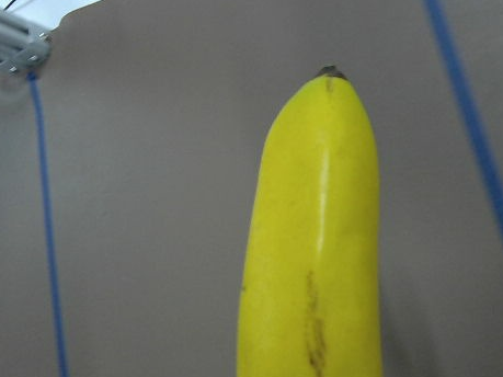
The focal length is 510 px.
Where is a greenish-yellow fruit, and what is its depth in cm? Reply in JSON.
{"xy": [309, 339], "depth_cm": 13.3}
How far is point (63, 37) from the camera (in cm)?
52.4
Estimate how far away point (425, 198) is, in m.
0.330
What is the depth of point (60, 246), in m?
0.483
